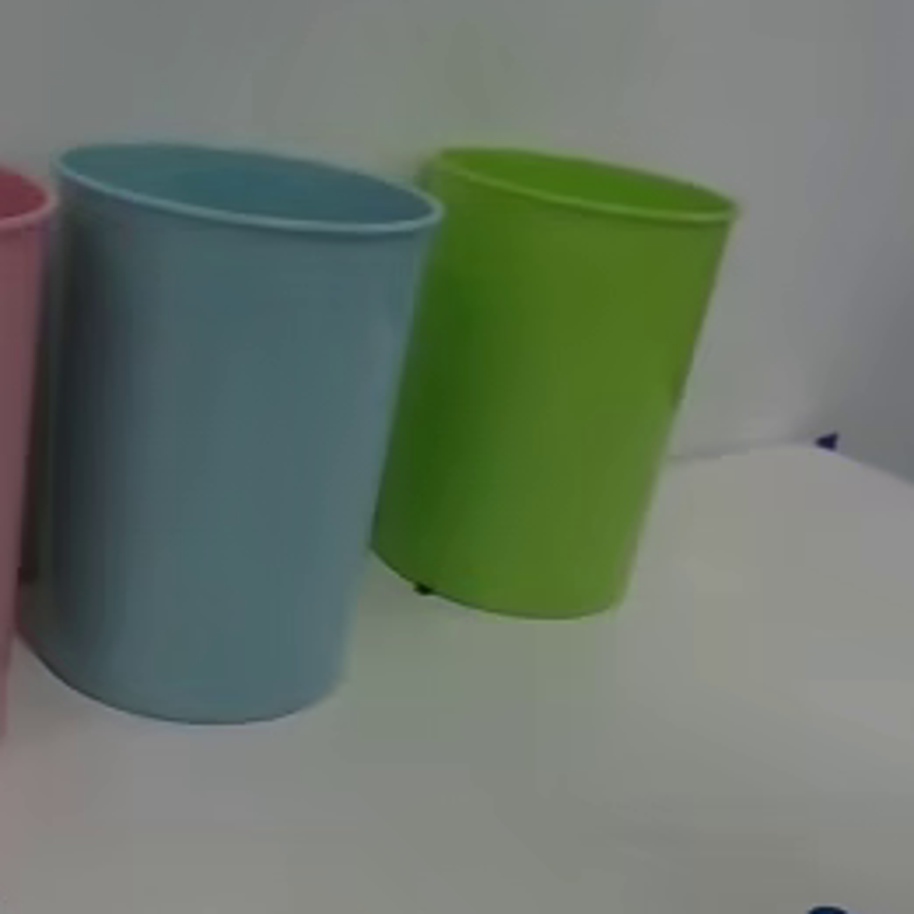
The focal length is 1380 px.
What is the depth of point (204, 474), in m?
0.56
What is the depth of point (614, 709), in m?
0.67
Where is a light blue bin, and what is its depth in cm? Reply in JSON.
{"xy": [222, 376], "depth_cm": 53.6}
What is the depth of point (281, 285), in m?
0.52
